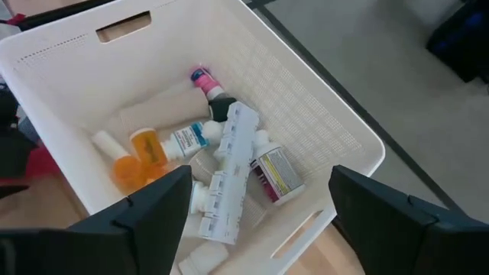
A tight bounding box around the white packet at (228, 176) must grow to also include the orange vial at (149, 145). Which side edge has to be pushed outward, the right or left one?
left
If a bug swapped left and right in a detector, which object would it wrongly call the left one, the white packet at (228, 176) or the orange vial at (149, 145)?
the white packet
